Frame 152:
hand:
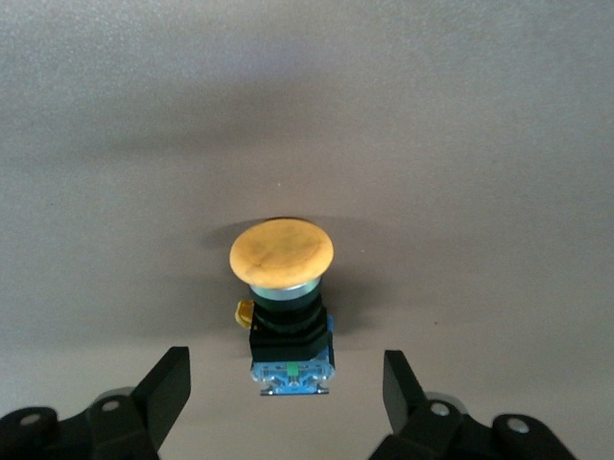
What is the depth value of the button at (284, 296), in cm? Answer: 13.4
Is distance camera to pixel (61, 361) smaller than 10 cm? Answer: no
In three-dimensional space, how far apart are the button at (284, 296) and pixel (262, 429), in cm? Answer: 13.6
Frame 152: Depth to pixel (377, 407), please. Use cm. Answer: 21.6
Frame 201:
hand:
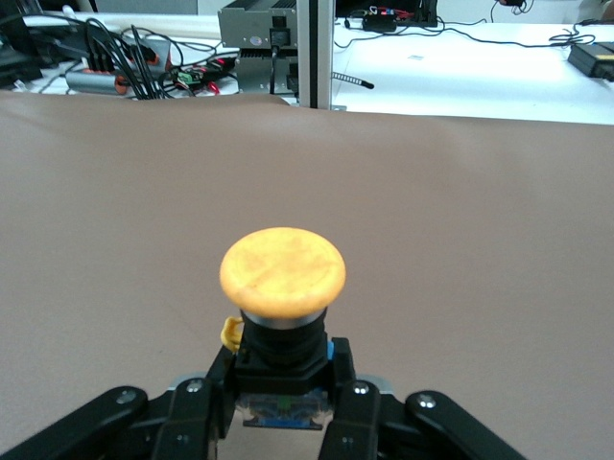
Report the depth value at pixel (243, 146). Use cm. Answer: 44.4
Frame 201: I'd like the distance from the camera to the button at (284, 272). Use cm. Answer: 10.5
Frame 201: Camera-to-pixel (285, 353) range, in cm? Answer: 11.5
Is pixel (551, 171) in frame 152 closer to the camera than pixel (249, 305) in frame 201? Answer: no
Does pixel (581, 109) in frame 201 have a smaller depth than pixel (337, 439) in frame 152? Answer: no
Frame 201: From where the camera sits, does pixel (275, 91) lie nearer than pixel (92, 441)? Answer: no
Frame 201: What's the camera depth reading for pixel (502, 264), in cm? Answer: 29.0
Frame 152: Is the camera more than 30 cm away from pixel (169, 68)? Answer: no
